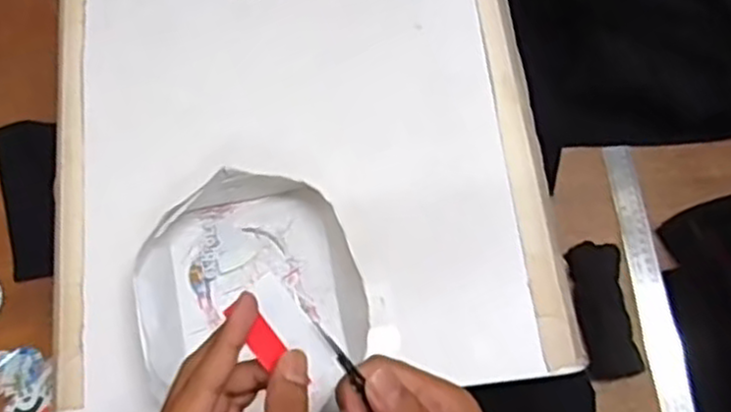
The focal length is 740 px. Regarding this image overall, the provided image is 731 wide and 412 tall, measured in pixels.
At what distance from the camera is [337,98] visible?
63.0 centimetres

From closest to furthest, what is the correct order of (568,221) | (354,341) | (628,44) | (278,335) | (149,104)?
(278,335)
(354,341)
(149,104)
(628,44)
(568,221)

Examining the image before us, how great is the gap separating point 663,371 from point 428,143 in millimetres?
330

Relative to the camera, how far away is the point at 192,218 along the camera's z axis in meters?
0.587

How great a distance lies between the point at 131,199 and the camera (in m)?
0.599

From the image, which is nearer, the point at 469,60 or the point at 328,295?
the point at 328,295

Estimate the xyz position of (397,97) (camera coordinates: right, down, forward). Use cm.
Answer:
(2.7, -9.3, 62.6)

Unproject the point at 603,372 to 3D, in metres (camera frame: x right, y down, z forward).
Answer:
(0.223, 0.154, 0.710)

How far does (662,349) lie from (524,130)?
272mm

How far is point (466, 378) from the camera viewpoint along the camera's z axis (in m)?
0.557

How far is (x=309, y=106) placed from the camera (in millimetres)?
630

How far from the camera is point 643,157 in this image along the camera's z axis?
78.8cm

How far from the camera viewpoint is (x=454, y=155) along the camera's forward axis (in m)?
0.606

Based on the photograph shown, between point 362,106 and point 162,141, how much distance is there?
0.565ft

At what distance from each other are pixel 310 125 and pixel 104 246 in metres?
0.195

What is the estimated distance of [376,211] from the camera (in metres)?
0.596

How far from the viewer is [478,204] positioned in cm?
59.2

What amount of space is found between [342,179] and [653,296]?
0.348 m

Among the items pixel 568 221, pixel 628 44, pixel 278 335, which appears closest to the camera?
pixel 278 335

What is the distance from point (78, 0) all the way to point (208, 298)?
0.304 meters

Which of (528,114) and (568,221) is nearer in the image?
(528,114)

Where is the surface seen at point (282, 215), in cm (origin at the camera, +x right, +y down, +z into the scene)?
(-6.7, 0.7, 59.1)

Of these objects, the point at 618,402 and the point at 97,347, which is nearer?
the point at 97,347
